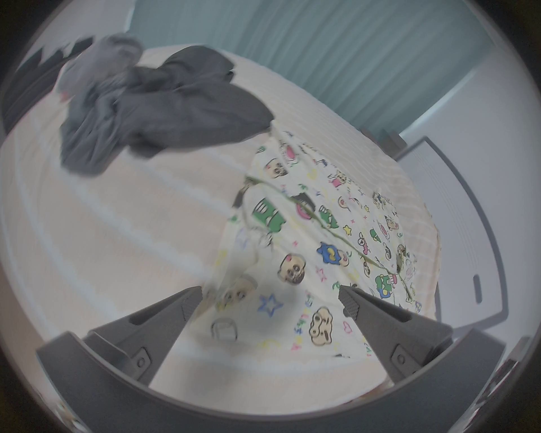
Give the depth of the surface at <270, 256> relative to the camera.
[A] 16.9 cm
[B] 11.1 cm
[A] 16.9 cm
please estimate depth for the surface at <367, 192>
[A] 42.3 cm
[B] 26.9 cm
[A] 42.3 cm
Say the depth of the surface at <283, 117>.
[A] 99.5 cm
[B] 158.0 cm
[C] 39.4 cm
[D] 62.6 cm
[C] 39.4 cm
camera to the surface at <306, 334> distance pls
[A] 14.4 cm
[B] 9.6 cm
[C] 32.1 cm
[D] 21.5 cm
[A] 14.4 cm
